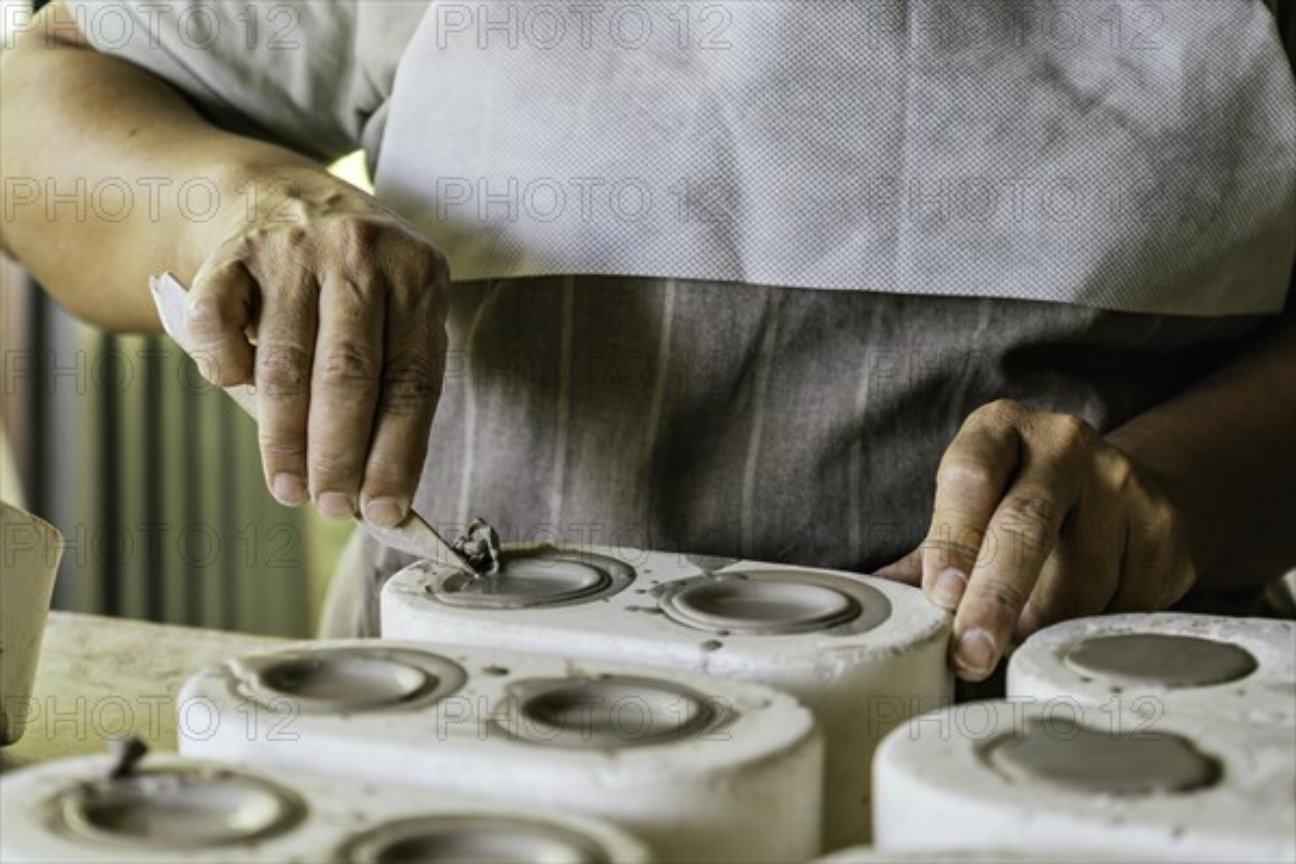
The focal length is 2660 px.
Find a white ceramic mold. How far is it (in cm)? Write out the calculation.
Location: (716, 636)
Edges: (396, 575), (949, 687)
Span in the image = √((949 - 396)² + (687 - 575)²) = 564 px
Real span ≈ 26.6 cm
Depth = focal length × real span / span in the image = 2660 × 26.6 / 564 = 125.5 cm
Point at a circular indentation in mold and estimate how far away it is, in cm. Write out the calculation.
Location: (180, 808)
Edges: (61, 811), (305, 808)
Span in the image = √((305 - 61)² + (811 - 808)²) = 244 px
Real span ≈ 9.6 cm
Depth = focal length × real span / span in the image = 2660 × 9.6 / 244 = 104.7 cm
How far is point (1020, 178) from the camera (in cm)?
156.0
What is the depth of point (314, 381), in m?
1.387
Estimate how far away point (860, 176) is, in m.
1.557
